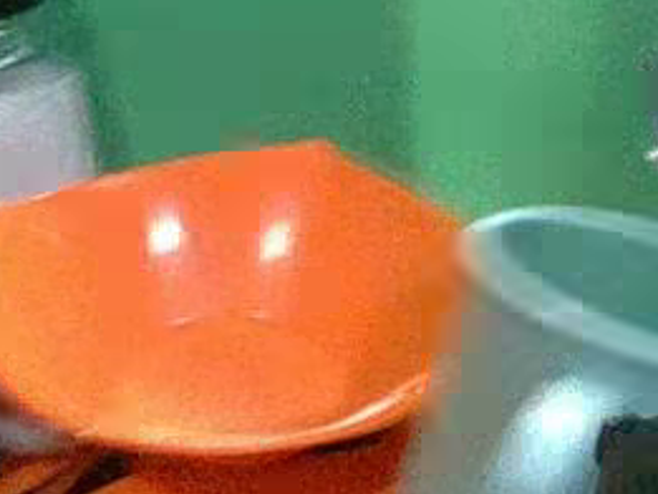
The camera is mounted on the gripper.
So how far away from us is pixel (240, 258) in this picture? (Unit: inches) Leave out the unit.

17

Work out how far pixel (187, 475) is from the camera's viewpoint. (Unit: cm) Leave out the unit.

34

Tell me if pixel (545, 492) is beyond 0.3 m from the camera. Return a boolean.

false

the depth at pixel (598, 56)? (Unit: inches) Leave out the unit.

17

